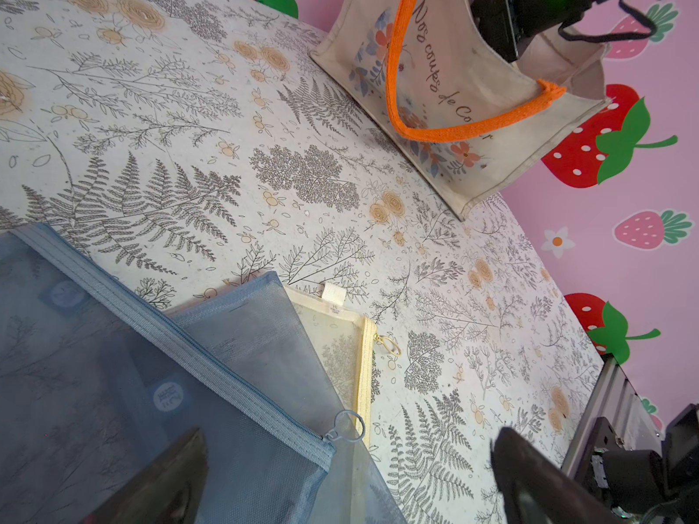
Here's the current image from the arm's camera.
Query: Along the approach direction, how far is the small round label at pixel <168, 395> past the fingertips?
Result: 6.4 centimetres
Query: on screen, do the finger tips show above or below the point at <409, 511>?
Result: Above
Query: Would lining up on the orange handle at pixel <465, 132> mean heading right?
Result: Yep
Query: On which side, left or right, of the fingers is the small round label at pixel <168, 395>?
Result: Left
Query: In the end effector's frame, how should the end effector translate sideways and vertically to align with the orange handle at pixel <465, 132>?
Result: 12.7 centimetres to the right, 7.0 centimetres up
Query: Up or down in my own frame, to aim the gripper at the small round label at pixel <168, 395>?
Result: Down
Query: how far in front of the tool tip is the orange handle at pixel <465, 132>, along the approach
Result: 30.5 centimetres
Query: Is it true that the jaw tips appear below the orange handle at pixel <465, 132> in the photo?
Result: Yep
